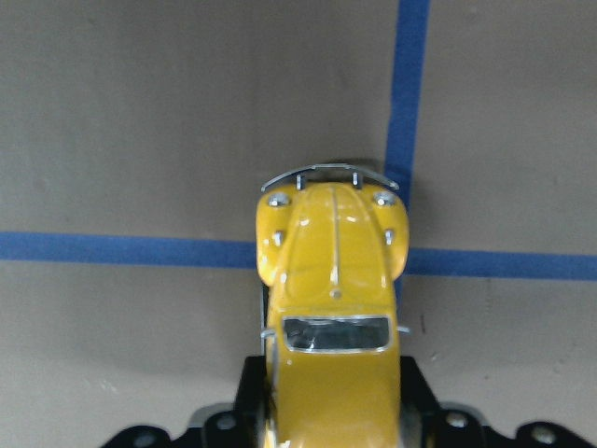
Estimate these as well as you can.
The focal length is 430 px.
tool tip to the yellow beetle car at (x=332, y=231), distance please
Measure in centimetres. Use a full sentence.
Right now, the yellow beetle car at (x=332, y=231) is 6.4 centimetres from the gripper tips.
